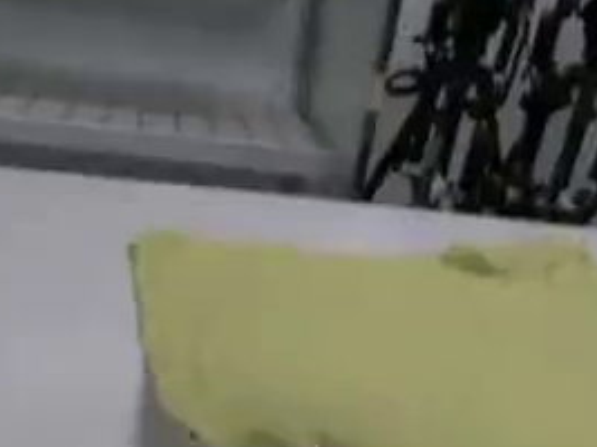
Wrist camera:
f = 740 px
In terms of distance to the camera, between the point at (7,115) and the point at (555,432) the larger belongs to the point at (7,115).
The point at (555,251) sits 26.5 inches from the camera.
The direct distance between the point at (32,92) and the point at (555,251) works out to 35.1 inches.
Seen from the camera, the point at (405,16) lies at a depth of 65.7 inches.
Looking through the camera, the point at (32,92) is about 47.7 inches away.
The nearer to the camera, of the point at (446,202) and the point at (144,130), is the point at (144,130).
